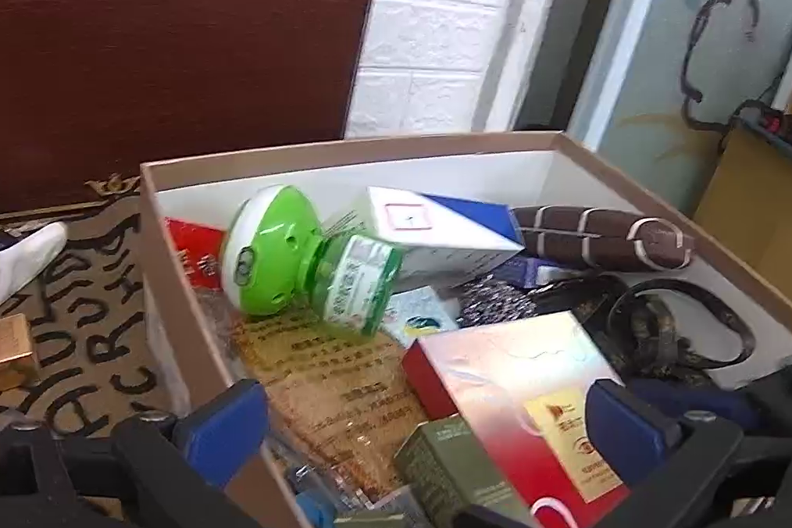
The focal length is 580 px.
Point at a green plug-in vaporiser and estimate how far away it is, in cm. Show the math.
Position in the image: (279, 257)
Endpoints: (228, 236), (390, 291)
Size in the image = √((390 - 228)² + (291 - 236)²) = 171 px
Actual size ≈ 7.4 cm
Distance from the camera = focal length · actual size / size in the image = 580 · 7.4 / 171 = 25.1 cm
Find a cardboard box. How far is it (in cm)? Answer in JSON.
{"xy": [518, 169], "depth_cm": 41.7}
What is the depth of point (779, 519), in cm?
5.7
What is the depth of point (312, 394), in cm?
22.3
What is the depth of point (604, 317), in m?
0.331
